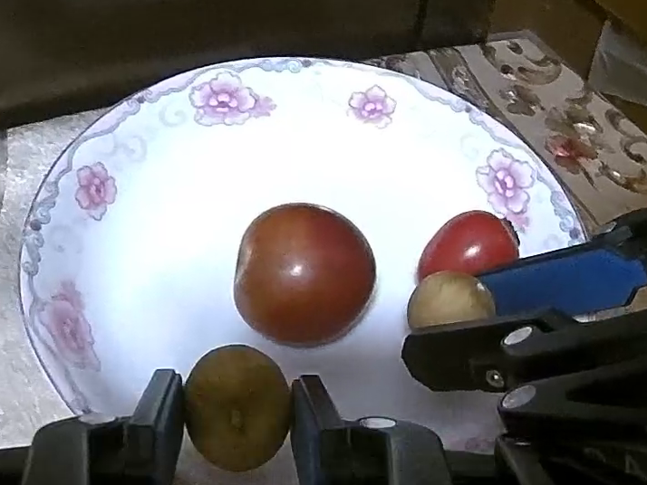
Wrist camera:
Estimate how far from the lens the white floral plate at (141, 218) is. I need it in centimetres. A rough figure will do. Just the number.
24
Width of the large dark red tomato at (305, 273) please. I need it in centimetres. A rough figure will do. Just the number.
4
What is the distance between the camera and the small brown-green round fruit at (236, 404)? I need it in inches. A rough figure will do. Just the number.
6
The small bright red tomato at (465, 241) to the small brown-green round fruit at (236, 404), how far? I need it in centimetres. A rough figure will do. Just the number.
10
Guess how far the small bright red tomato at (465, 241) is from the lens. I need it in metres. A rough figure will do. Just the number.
0.20
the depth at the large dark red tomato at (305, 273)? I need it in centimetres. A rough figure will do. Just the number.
19
